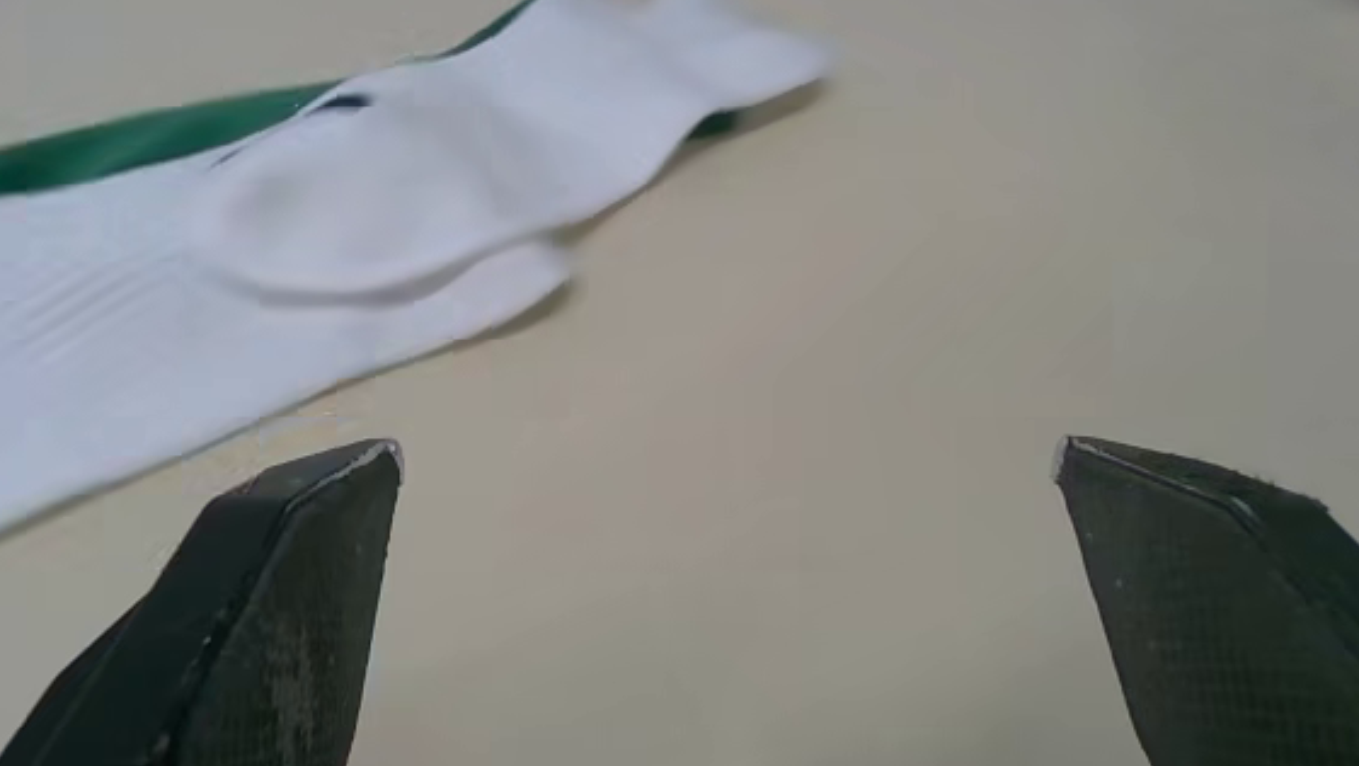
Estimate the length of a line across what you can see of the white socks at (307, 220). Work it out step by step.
True span: about 6.7 cm
Edge pixels: (269, 129), (370, 371)
Apparent span = sqrt((370 - 269)^2 + (371 - 129)^2) = 262 px
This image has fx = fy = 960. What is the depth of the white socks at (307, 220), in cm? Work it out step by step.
Depth = focal length * true span / apparent span = 960 * 6.7 / 262 = 24.5 cm
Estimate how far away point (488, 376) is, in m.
0.243
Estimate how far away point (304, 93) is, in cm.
28.0
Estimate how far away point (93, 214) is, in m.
0.231
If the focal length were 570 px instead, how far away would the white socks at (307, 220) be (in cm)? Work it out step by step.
Depth = focal length * true span / apparent span = 570 * 6.7 / 262 = 14.6 cm
